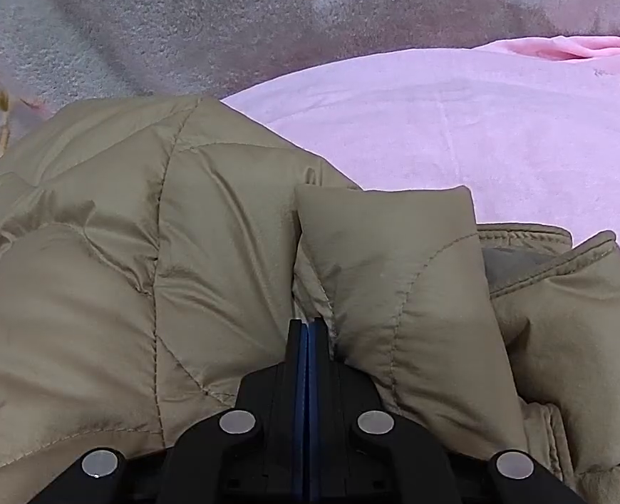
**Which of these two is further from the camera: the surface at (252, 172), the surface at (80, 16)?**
surface at (80, 16)

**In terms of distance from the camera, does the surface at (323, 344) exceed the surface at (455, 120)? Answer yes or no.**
No

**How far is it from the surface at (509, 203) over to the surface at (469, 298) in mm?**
82

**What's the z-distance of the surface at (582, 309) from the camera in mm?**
91

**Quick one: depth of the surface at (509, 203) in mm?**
160

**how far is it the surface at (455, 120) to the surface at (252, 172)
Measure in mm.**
112

